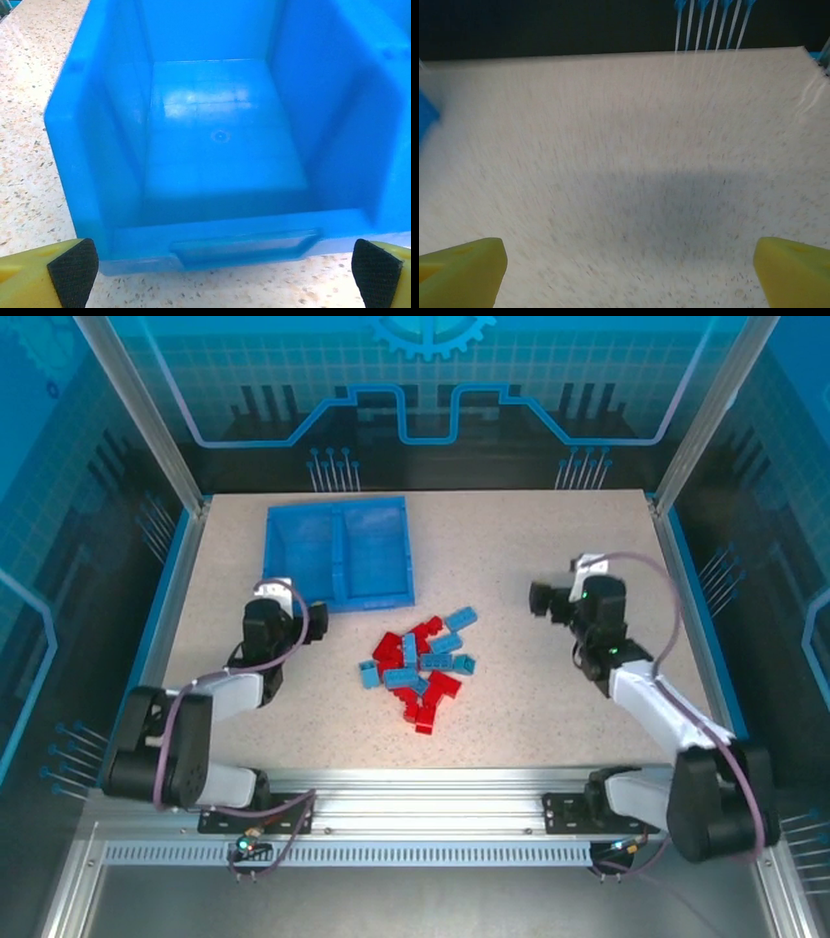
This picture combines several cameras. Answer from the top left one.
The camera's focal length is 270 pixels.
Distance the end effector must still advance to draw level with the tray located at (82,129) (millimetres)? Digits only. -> 29
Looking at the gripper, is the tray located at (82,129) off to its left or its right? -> left
